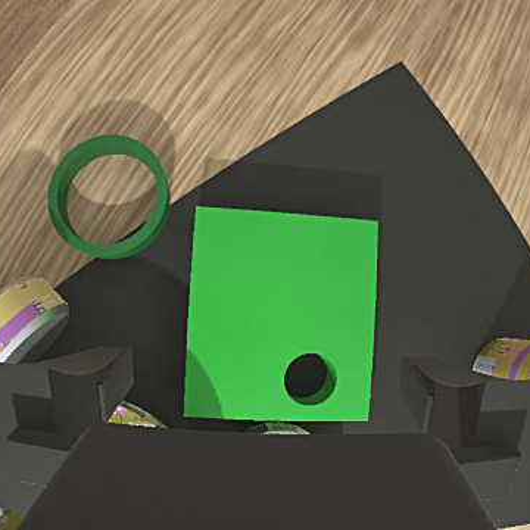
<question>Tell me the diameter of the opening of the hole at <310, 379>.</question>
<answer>0.038 metres</answer>
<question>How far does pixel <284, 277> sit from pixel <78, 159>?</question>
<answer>0.179 metres</answer>
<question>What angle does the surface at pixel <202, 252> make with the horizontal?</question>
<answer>0 degrees</answer>
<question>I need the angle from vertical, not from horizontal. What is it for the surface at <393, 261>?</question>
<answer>90 degrees</answer>
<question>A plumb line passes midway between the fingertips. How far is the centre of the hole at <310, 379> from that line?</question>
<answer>0.058 metres</answer>
